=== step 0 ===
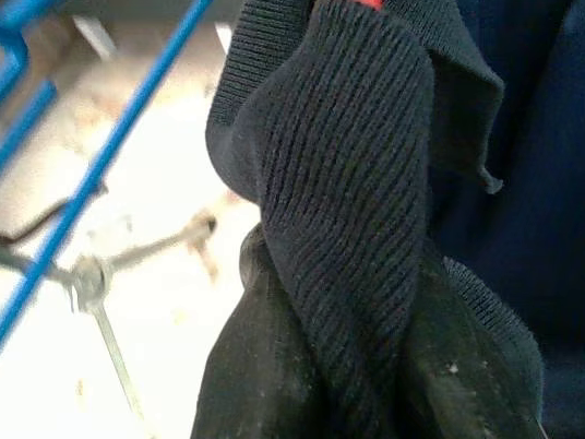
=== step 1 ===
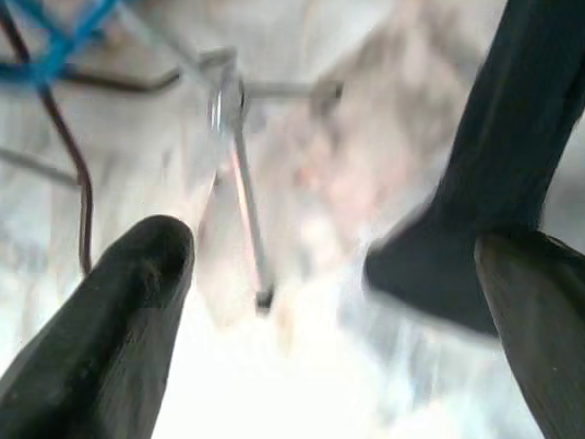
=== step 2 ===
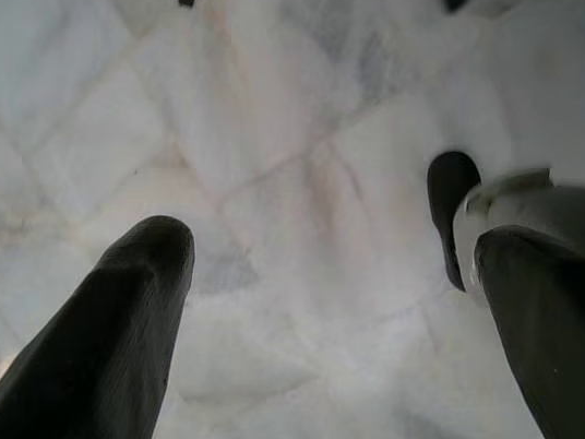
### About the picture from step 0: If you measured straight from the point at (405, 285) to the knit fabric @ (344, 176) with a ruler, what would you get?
Estimated: 16 mm.

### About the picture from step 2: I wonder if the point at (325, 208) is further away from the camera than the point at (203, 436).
no

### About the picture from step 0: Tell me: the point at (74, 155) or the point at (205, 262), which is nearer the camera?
The point at (205, 262), by the look of it.

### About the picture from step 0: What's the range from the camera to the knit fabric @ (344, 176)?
It's about 57 mm away.

